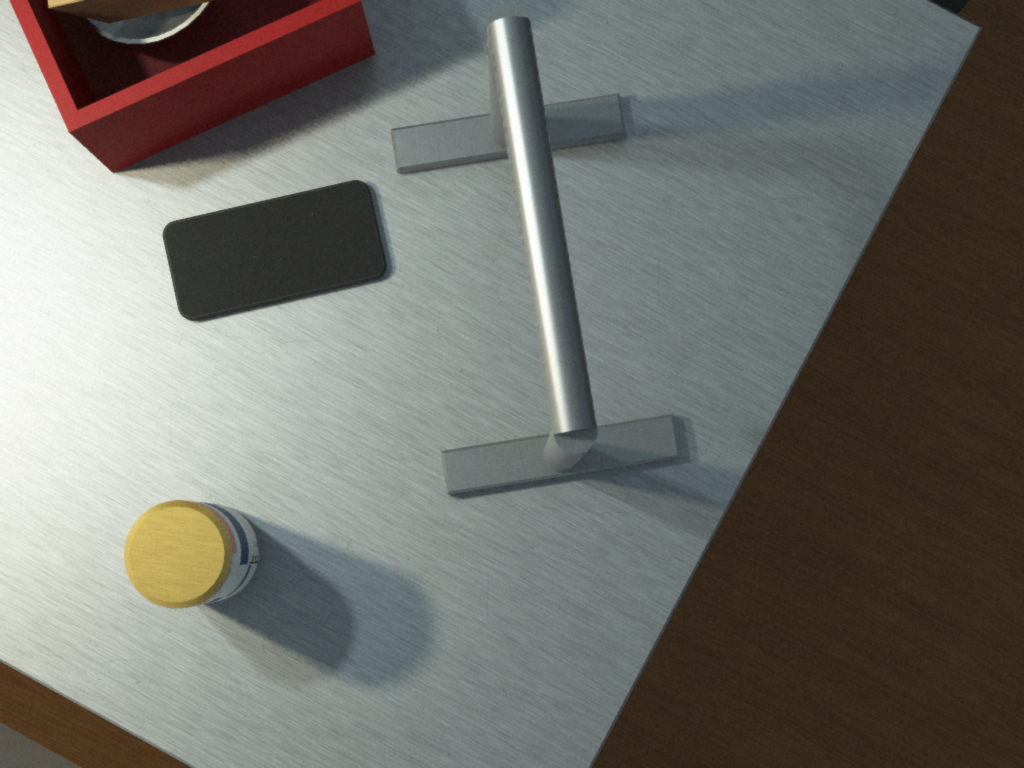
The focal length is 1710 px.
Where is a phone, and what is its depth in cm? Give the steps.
Location: (274, 250)
Edges: (171, 273), (377, 226)
Apparent span = √((377 − 171)² + (273 − 226)²) = 211 px
Real span ≈ 14.5 cm
Depth = focal length × real span / apparent span = 1710 × 14.5 / 211 = 117.5 cm
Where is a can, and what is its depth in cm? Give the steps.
Location: (190, 553)
Edges: (191, 501), (191, 606)
Apparent span = 606 − 501 = 105 px
Real span ≈ 6.4 cm
Depth = focal length × real span / apparent span = 1710 × 6.4 / 105 = 104.2 cm
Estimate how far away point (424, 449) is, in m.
1.167
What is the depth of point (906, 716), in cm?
176.0
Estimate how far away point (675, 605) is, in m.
1.159
